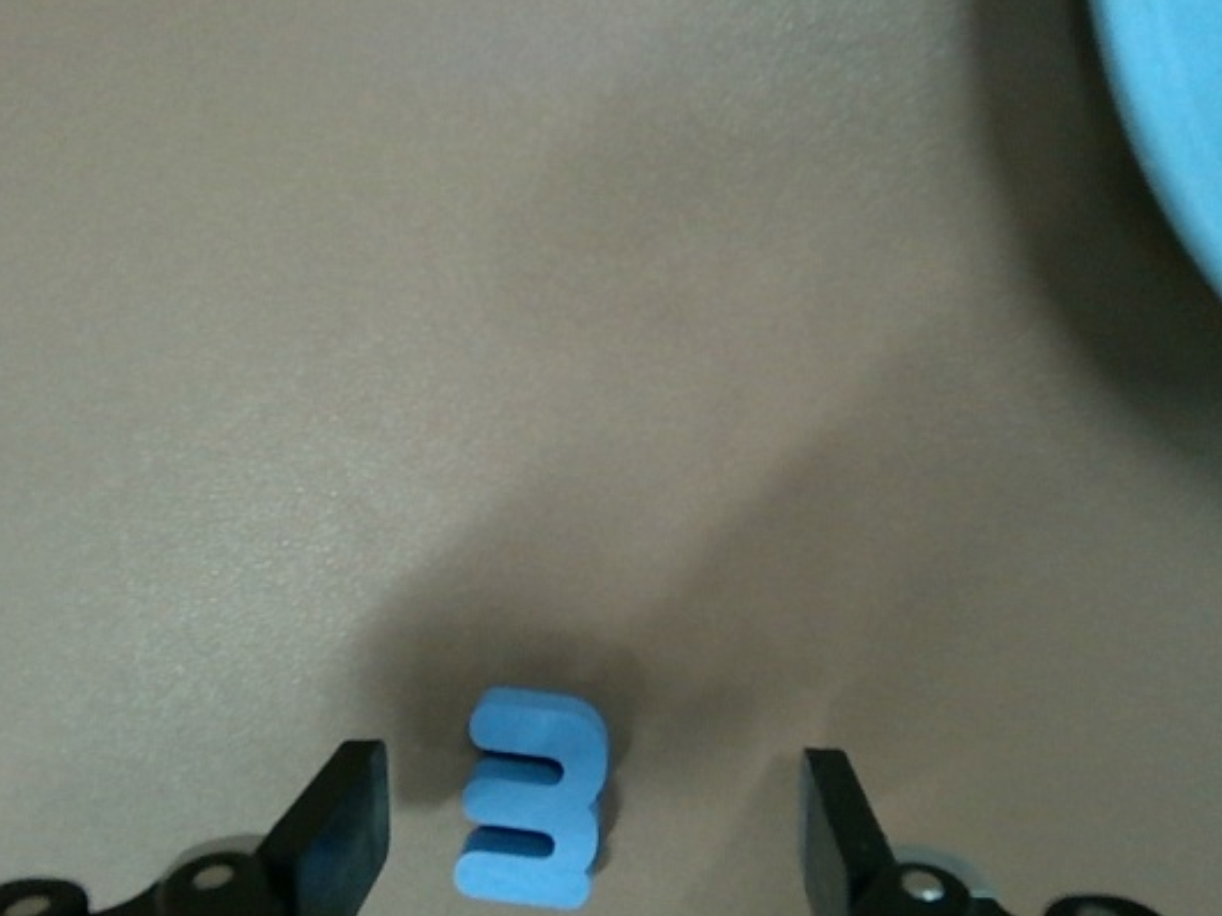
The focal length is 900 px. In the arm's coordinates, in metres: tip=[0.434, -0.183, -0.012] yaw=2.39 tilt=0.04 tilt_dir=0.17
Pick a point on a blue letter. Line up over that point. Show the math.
Blue letter: at (532, 799)
Going straight down, the gripper lands at: (593, 805)
Gap right in the picture ≈ -0.009 m
Gap up in the picture ≈ 0.007 m
Picture right, in the arm's axes = (cos(yaw), sin(yaw)) = (cos(2.39), sin(2.39)) = (-0.731, 0.683)
Picture up, in the arm's axes = (-sin(yaw), cos(yaw)) = (-0.683, -0.731)
Move = gap right × picture right + gap up × picture up = -0.009 × (-0.731, 0.683) + 0.007 × (-0.683, -0.731) = (0.002, -0.011) m
New position = tip + move = (0.434, -0.183) + (0.002, -0.011) = (0.436, -0.194) m
Distance to move = √(0.002² + (-0.011)²) = 0.011 m
Already lined up (within 0.02 m)? 0.011 < 0.02, so yes
